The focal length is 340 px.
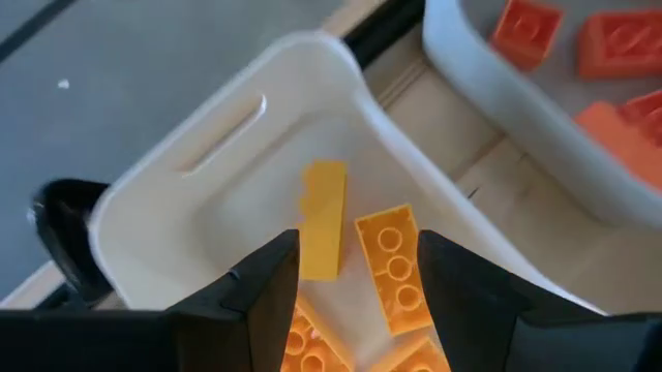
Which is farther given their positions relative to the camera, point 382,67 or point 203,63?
point 203,63

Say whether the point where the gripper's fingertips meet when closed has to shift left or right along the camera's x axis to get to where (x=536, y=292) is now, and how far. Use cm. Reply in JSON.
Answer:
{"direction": "right", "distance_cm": 3.1}

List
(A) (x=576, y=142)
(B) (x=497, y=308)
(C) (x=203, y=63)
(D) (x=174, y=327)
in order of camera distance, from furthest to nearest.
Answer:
(C) (x=203, y=63)
(A) (x=576, y=142)
(B) (x=497, y=308)
(D) (x=174, y=327)

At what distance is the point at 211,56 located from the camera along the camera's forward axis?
257 millimetres

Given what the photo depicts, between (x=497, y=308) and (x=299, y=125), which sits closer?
(x=497, y=308)

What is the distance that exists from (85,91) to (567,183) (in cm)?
36.1

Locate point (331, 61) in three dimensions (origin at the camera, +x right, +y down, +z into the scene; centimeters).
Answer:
(-0.1, -5.9, 15.3)

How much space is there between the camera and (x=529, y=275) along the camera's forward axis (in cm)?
14.8

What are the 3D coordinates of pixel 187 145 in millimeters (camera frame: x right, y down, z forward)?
(-66, -20, 152)

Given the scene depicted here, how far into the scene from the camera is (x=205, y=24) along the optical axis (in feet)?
0.874

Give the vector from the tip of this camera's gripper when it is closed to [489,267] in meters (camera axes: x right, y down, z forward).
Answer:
(0.027, -0.001, -0.030)

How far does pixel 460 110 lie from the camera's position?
21.8 cm

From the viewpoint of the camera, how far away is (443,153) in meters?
0.214

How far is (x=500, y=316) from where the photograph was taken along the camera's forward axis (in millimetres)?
65

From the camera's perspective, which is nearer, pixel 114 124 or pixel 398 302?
pixel 398 302

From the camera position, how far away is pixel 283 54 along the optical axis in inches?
5.89

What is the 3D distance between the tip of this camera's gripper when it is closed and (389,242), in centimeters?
8.0

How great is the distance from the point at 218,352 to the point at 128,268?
125 millimetres

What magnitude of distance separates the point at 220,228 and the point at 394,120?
0.134 m

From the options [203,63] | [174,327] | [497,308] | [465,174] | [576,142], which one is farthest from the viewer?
[203,63]

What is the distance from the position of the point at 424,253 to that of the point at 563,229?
151 millimetres

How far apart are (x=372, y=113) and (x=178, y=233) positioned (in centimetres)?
13.9

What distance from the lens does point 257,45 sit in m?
0.251

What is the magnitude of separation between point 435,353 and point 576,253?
0.105 meters

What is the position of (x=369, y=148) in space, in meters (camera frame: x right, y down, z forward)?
(0.023, -0.027, 0.216)

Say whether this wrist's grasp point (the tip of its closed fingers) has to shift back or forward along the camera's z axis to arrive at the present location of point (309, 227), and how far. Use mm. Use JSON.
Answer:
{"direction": "forward", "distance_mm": 70}

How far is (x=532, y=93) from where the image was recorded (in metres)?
0.158
